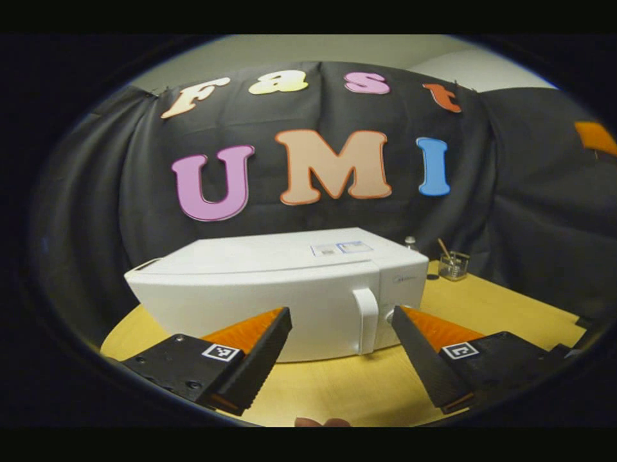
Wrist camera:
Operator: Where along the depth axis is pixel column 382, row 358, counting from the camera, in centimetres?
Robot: About 26.2cm.
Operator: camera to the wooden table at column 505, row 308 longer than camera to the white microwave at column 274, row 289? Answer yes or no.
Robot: Yes
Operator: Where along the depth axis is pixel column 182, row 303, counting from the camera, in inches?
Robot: Its depth is about 8.7in.
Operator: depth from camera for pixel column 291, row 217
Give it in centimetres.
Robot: About 61.8cm from the camera.
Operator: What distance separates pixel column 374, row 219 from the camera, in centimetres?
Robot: 62.7cm, roughly.
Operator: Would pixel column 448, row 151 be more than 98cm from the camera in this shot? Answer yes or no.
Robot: No
